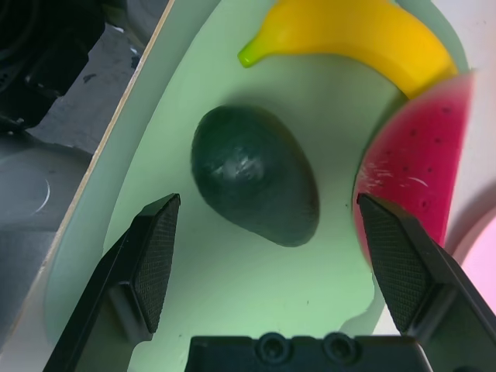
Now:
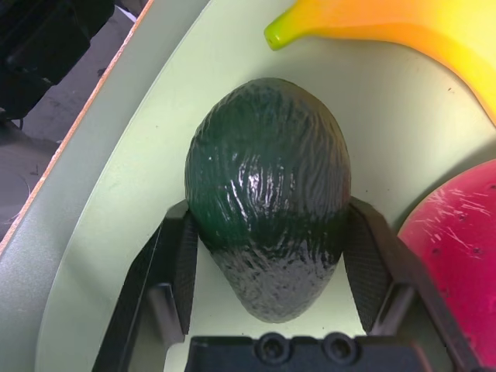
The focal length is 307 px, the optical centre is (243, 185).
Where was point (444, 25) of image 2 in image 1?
[367, 42]
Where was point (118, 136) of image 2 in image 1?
[138, 138]
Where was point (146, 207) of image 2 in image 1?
[161, 188]
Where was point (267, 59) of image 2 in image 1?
[242, 73]
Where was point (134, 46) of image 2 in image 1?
[145, 73]
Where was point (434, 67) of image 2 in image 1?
[367, 70]
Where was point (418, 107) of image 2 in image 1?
[358, 100]
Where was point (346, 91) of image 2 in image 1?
[302, 93]
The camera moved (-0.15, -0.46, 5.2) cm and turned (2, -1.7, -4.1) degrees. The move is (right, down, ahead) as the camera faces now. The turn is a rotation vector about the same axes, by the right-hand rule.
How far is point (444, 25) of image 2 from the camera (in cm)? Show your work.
Same point in image 1: (367, 42)
Lens distortion: small
Corrected for the turn = (367, 42) rotated by (-2, 1.7, 4.1) degrees = (385, 63)
Parallax in x = 385 - 444 = -59 px
Pixels from centre = 385 - 243 = 142 px
Depth = (focal length × move right - pixels from centre × move ahead) / parallax = (307 × (-0.15) - 142 × 5.2) / (-59) = (-46.05 - 738.4) / (-59) = -784.45 / (-59) = 13.3 cm
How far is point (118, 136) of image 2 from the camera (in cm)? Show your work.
Same point in image 1: (138, 138)
Lens distortion: small
Corrected for the turn = (138, 138) rotated by (-2, 1.7, 4.1) degrees = (152, 142)
Parallax in x = 152 - 118 = 34 px
Pixels from centre = 152 - 243 = -91 px
Depth = (focal length × move right - pixels from centre × move ahead) / parallax = (307 × (-0.15) - (-91) × 5.2) / 34 = (-46.05 - (-473.2)) / 34 = 427.15 / 34 = 12.6 cm
